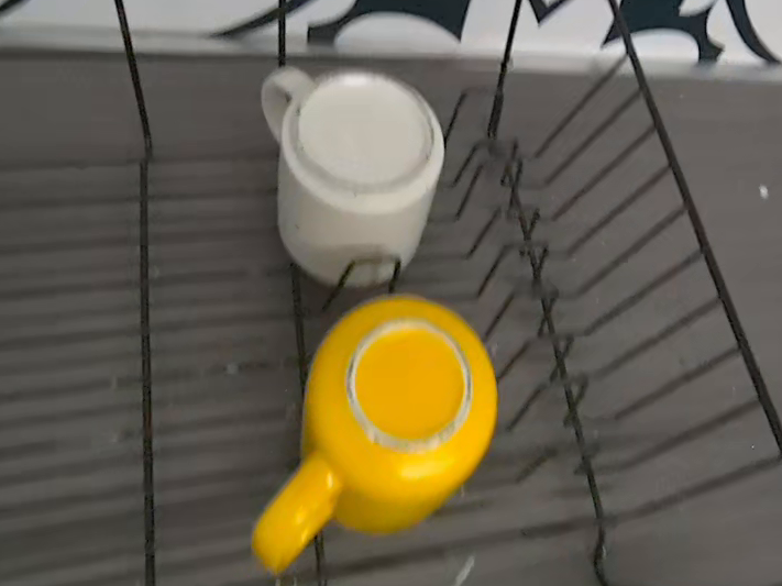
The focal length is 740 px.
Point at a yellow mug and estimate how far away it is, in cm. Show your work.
Position in the image: (403, 371)
Endpoints: (305, 420), (468, 477)
Size in the image = √((468 − 305)² + (477 − 420)²) = 173 px
True size ≈ 6.8 cm
Depth = focal length × true size / size in the image = 740 × 6.8 / 173 = 29.1 cm
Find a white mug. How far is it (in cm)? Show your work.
Position in the image: (359, 132)
Endpoints: (278, 177), (438, 177)
Size in the image = 438 − 278 = 160 px
True size ≈ 7.8 cm
Depth = focal length × true size / size in the image = 740 × 7.8 / 160 = 36.1 cm
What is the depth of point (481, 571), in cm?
38.5
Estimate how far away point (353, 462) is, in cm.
27.8
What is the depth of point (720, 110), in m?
0.625
